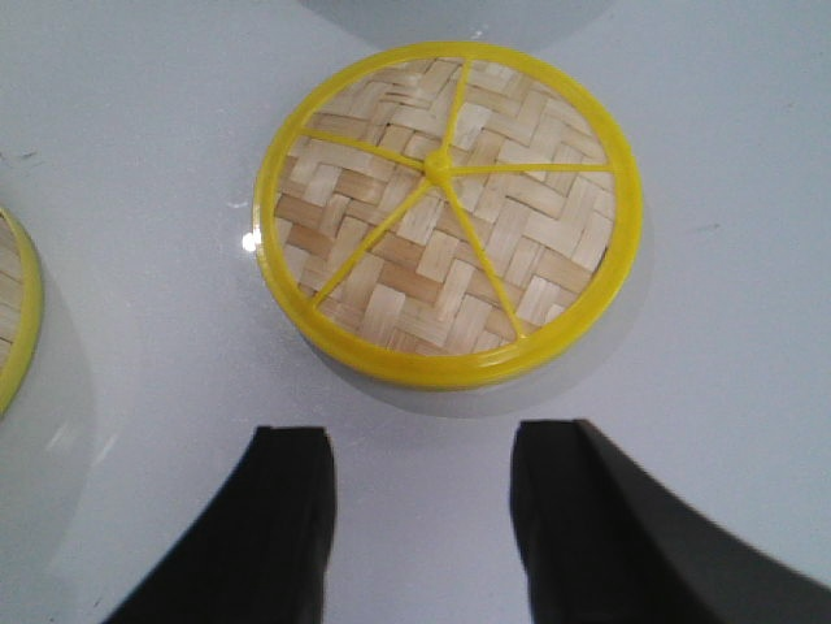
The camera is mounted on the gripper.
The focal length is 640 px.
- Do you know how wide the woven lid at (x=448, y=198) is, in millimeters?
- 220 mm
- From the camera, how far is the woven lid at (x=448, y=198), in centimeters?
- 34.4 cm
